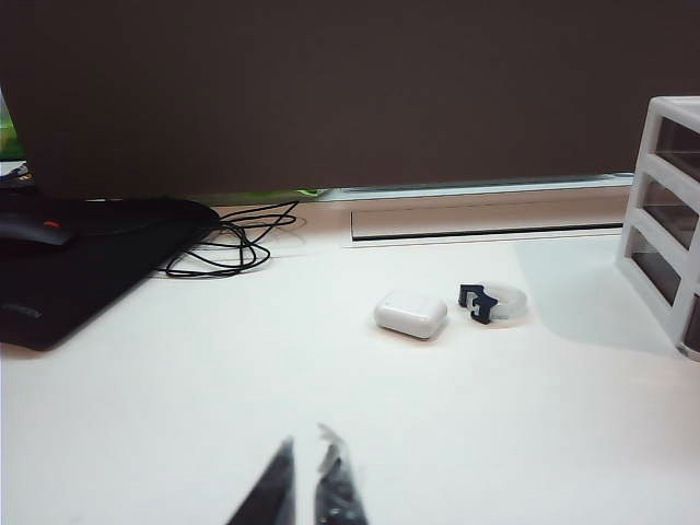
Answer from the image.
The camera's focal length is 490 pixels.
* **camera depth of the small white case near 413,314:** 15.5 in
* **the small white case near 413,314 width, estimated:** 1.4 in
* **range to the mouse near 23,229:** 20.7 in
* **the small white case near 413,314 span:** 2.1 in
